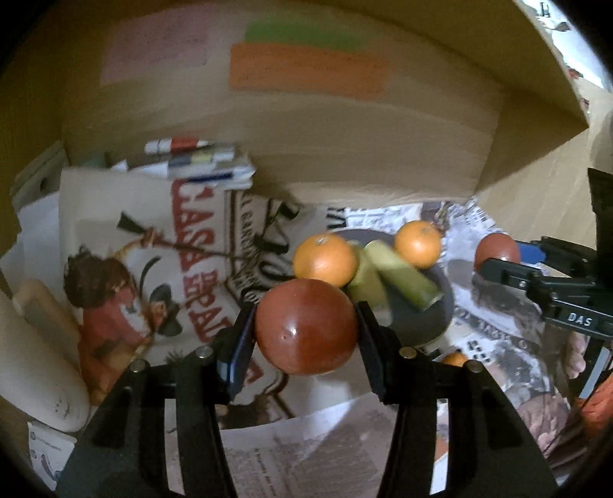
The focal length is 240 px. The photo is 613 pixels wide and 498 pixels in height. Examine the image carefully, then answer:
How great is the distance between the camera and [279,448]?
0.128 m

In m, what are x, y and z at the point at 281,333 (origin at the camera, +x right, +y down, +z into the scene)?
(-0.009, 0.034, 0.087)

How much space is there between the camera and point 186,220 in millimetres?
181

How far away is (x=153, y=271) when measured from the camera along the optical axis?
192 mm

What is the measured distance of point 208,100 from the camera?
221mm

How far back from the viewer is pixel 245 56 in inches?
7.76

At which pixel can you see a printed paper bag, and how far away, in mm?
(153, 268), 191 mm

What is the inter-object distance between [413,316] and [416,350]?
0.183 metres

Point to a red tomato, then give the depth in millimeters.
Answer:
(307, 326), 88 millimeters

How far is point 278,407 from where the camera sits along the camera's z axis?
0.523 ft

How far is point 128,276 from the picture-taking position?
17.2 centimetres

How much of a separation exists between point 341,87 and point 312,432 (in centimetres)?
37.1

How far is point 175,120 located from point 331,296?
0.273 metres

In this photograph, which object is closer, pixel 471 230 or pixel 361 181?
pixel 361 181

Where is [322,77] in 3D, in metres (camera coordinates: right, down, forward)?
(0.021, -0.211, 0.238)

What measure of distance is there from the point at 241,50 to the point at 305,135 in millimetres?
142

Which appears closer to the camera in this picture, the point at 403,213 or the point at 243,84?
the point at 243,84

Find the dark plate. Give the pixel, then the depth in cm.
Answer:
(425, 326), 21.8 cm

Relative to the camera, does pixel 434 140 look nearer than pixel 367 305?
No

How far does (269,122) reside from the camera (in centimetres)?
26.2
